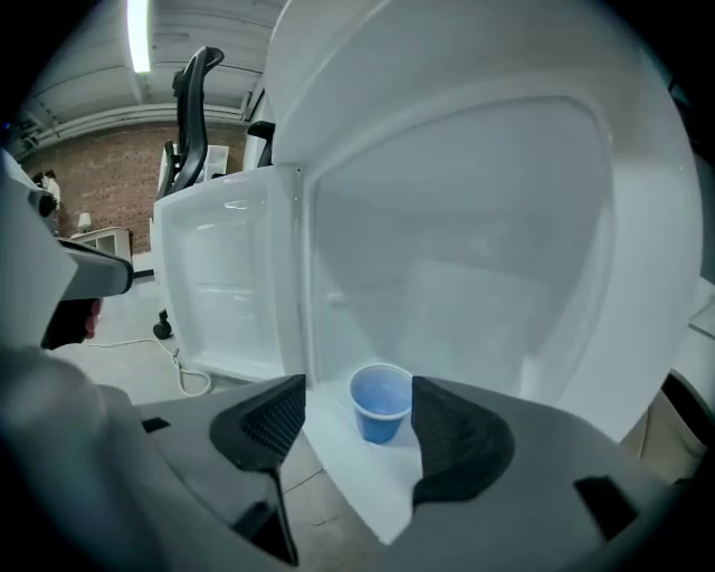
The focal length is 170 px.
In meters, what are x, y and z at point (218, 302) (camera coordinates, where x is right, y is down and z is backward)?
(-0.250, 0.019, -0.256)

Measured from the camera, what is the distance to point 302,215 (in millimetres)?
184

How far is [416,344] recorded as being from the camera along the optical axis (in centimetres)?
27.6

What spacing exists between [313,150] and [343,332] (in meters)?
0.230

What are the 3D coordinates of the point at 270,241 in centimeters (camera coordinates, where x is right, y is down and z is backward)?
(-10.7, -6.2, -19.4)

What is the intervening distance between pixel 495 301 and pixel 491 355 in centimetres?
7.5

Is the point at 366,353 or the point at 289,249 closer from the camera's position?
the point at 289,249

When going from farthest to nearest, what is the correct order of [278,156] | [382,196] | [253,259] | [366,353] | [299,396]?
1. [366,353]
2. [253,259]
3. [382,196]
4. [278,156]
5. [299,396]

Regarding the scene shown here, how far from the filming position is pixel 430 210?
20.5 centimetres

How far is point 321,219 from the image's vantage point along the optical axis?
0.182m

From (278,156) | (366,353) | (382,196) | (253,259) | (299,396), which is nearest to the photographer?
(299,396)

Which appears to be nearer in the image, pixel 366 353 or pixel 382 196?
pixel 382 196

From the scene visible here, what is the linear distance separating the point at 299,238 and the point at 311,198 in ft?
0.159

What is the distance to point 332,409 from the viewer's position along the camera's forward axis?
9.63 inches

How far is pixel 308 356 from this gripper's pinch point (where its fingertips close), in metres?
0.165

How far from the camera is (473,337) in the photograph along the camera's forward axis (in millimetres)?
203

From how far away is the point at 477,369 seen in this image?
0.658ft

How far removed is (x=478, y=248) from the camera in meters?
0.181

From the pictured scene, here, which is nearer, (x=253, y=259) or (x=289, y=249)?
(x=289, y=249)

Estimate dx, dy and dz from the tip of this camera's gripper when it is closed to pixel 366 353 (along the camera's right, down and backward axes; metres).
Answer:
(0.025, 0.054, -0.176)

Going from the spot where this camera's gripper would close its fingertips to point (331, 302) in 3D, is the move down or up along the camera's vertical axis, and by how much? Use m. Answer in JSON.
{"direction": "up", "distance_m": 0.039}

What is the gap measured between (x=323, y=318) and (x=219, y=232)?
0.726 feet

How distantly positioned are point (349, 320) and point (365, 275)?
6.9 centimetres

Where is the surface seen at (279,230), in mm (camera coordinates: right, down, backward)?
(-94, -75, -190)

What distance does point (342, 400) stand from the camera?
0.846 feet

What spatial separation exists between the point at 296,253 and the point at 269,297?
0.100 m

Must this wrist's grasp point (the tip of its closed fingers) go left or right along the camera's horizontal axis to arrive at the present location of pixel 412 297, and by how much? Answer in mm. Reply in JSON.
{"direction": "right", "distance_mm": 96}
